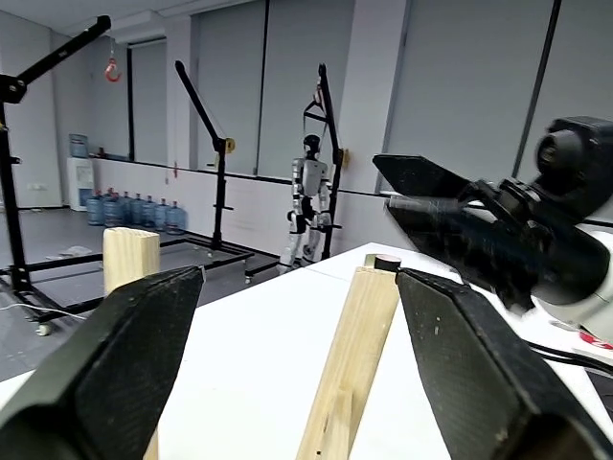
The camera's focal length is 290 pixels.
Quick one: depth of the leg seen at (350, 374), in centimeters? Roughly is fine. 13 cm.
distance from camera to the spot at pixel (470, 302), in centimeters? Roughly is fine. 7 cm.
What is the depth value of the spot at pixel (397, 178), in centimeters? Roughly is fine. 20 cm.
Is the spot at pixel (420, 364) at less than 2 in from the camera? No.
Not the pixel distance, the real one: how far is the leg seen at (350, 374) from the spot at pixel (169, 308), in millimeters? 90 mm.
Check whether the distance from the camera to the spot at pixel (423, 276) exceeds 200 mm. No.
